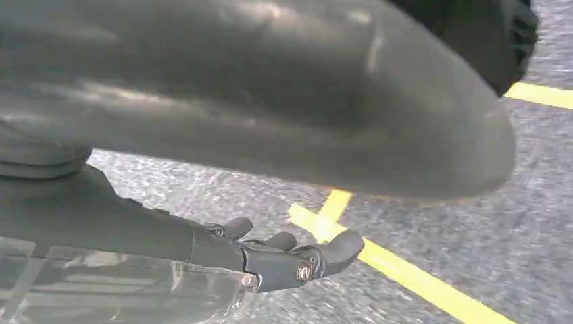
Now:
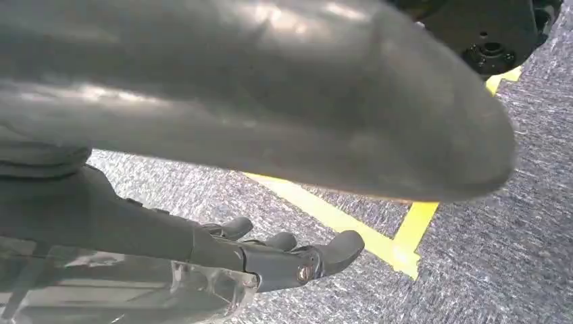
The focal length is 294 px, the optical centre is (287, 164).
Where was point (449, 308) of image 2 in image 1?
out of view
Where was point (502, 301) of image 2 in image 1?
out of view
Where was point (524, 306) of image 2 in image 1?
out of view
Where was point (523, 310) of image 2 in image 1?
out of view
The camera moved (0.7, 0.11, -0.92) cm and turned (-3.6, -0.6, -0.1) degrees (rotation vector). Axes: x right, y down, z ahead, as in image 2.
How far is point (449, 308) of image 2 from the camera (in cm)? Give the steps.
Same point in image 1: out of view, so can't triangulate
Depth by eye: about 48.5 cm
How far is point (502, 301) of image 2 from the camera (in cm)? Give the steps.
Same point in image 1: out of view, so can't triangulate
Depth by eye: about 46.1 cm
